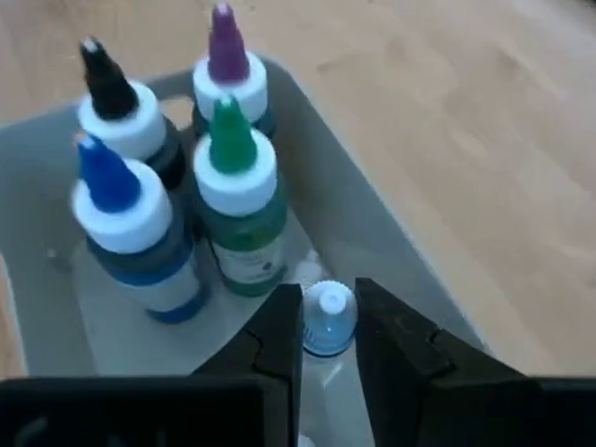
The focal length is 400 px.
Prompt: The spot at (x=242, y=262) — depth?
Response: 173mm or so.

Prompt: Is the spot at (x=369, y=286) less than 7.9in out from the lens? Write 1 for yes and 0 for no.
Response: 1

